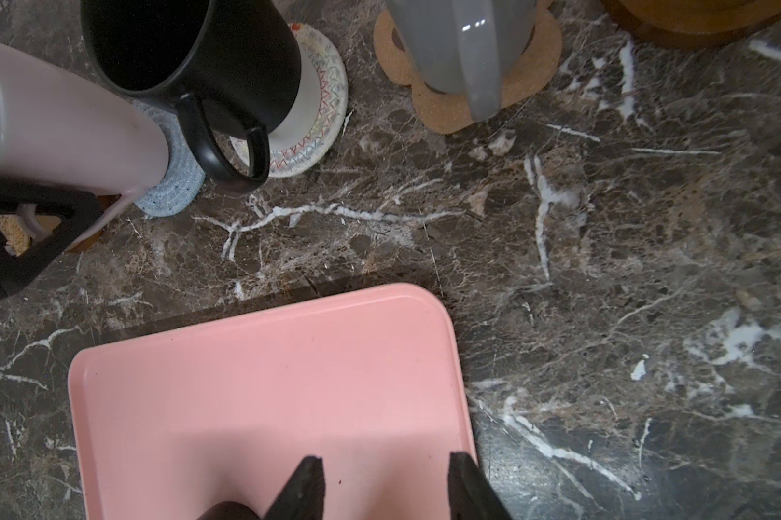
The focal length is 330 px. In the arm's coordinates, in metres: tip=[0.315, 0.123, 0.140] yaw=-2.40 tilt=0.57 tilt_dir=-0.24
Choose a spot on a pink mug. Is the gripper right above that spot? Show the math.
Pink mug: pixel (54, 115)
Going straight down, the gripper lands at: (448, 369)
Offset right in the picture ≈ -0.217 m
Offset up in the picture ≈ 0.148 m
Picture right, in the arm's axes = (cos(yaw), sin(yaw)) = (cos(-2.40), sin(-2.40)) = (-0.737, -0.675)
Picture up, in the arm's axes = (-sin(yaw), cos(yaw)) = (0.675, -0.737)
Move = offset right × picture right + offset up × picture up = -0.217 × (-0.737, -0.675) + 0.148 × (0.675, -0.737) = (0.260, 0.037) m
New position = tip + move = (0.315, 0.123) + (0.260, 0.037) = (0.575, 0.160) m
Distance to move = √(0.260² + 0.037²) = 0.263 m
Lined up (within 0.02 m)? 0.263 ≥ 0.02, so no
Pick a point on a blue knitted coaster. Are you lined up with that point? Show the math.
Blue knitted coaster: pixel (171, 193)
Going straight down, the gripper lands at: (448, 369)
Offset right in the picture ≈ -0.235 m
Offset up in the picture ≈ 0.127 m
Picture right, in the arm's axes = (cos(yaw), sin(yaw)) = (cos(-2.40), sin(-2.40)) = (-0.737, -0.675)
Picture up, in the arm's axes = (-sin(yaw), cos(yaw)) = (0.675, -0.737)
Move = offset right × picture right + offset up × picture up = -0.235 × (-0.737, -0.675) + 0.127 × (0.675, -0.737) = (0.259, 0.065) m
New position = tip + move = (0.315, 0.123) + (0.259, 0.065) = (0.574, 0.188) m
Distance to move = √(0.259² + 0.065²) = 0.267 m
Lined up (within 0.02 m)? 0.267 ≥ 0.02, so no
